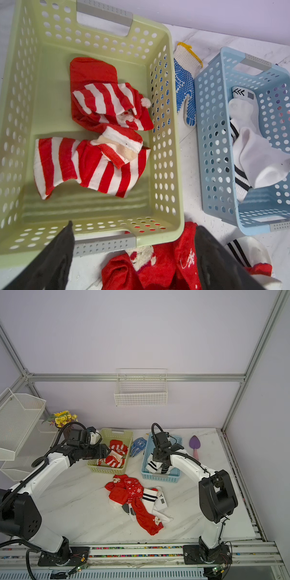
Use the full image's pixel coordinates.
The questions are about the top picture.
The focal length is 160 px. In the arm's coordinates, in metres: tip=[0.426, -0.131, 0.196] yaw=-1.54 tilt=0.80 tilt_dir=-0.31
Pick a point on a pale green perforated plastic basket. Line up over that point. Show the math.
Pale green perforated plastic basket: pixel (15, 125)
Where the gripper would land: (100, 207)
Error right in the picture ≈ -0.111 m
Error up in the picture ≈ 0.095 m
Picture right, in the arm's axes = (cos(yaw), sin(yaw)) = (cos(-1.54), sin(-1.54)) = (0.031, -1.000)
Picture up, in the arm's axes = (-sin(yaw), cos(yaw)) = (1.000, 0.031)
Move = error right × picture right + error up × picture up = -0.111 × (0.031, -1.000) + 0.095 × (1.000, 0.031) = (0.092, 0.114) m
Target = tip + move = (0.426, -0.131) + (0.092, 0.114) = (0.518, -0.017) m
Distance to move = √(0.092² + 0.114²) = 0.146 m
Lined up already (within 0.02 m)? 0.146 ≥ 0.02, so no
